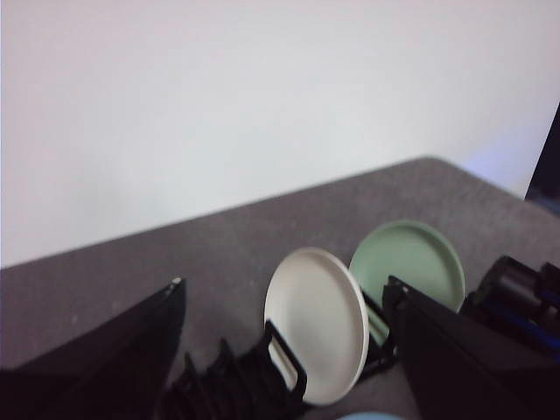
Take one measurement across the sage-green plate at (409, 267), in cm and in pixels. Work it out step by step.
Real size ~ 17.9 cm
Edge pixels: (351, 260), (461, 267)
Size in pixels = sqrt((461 - 351)**2 + (267 - 260)**2) = 110 px
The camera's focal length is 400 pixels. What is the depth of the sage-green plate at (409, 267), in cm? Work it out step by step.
Distance = focal length * real size / size in pixels = 400 * 17.9 / 110 = 65.1 cm
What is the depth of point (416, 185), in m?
1.083
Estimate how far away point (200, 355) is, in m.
0.618
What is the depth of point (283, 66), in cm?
86.2
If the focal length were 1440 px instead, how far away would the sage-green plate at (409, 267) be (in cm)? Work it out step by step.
Distance = focal length * real size / size in pixels = 1440 * 17.9 / 110 = 234.3 cm
